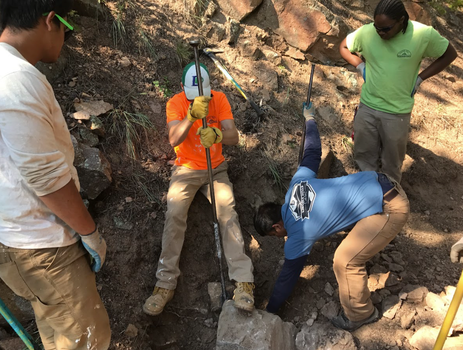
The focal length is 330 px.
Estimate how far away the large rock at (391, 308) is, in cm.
261.1
